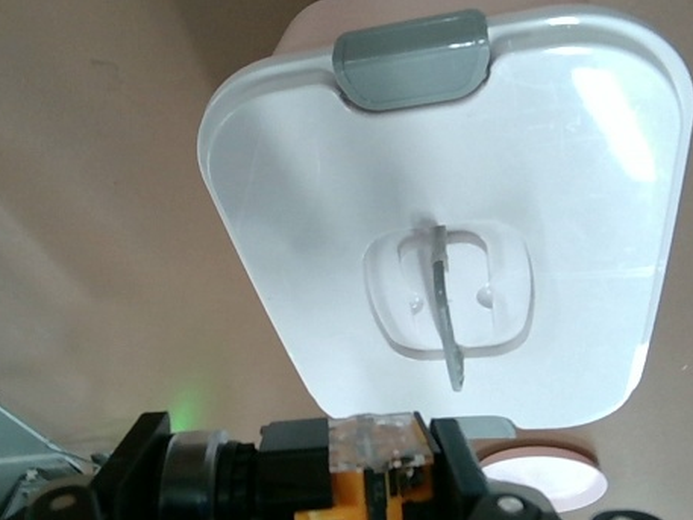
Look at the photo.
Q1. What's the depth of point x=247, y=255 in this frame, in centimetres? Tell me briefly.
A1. 34.7 cm, roughly.

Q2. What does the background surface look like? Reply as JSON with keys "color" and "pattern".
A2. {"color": "brownish beige", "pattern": "plain"}

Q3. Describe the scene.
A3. A white plastic lid with grey clips and a raised grey handle lies on a plain brownish surface. Part of a black and orange gripper shows along the bottom edge. Near the lower right is a round object with a pale top and a pinkish rim.

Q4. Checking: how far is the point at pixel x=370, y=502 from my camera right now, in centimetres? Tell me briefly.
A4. Around 12.9 cm.

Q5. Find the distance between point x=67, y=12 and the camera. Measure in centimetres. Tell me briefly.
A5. 40.3 cm from the camera.

